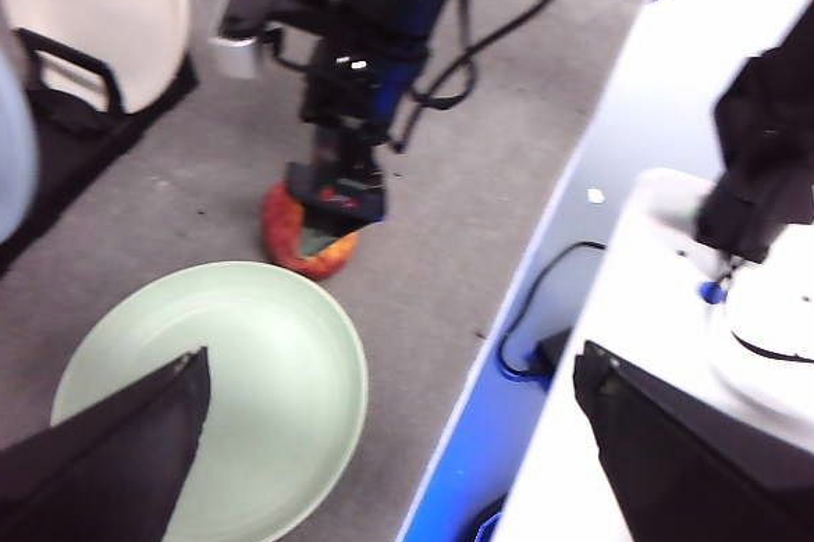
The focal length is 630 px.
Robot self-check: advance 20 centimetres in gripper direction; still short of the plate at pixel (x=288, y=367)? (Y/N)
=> Y
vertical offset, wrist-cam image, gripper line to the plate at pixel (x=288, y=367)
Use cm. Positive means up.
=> -16.9
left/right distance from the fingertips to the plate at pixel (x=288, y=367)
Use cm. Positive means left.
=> +7.5
